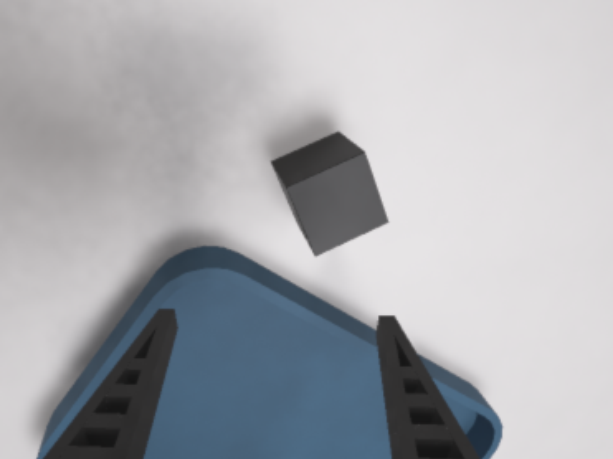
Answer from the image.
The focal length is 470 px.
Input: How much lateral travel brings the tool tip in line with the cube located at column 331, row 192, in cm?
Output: Just about 1.8 cm to the right.
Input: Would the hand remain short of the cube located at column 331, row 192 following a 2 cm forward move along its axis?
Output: Yes.
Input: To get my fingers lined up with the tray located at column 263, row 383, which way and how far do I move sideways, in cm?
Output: Close to 1.1 cm to the left.
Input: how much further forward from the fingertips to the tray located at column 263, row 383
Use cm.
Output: Roughly 4.0 cm.
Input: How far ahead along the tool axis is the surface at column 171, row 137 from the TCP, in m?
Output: Around 0.066 m to go.
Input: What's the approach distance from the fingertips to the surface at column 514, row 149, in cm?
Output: Still 10.1 cm.
